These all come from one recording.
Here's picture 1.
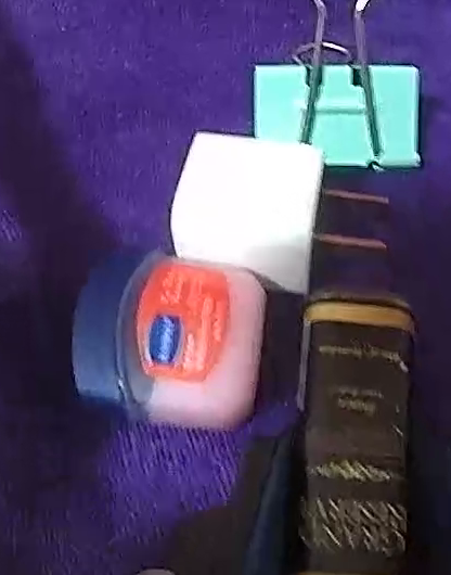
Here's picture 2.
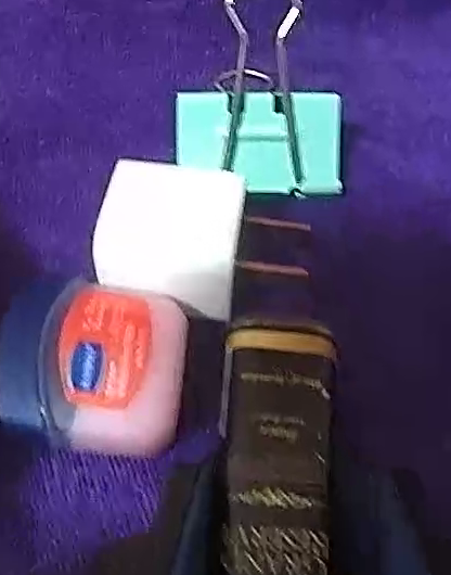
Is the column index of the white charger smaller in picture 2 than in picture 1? yes
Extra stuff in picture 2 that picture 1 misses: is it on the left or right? right
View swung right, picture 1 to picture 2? yes
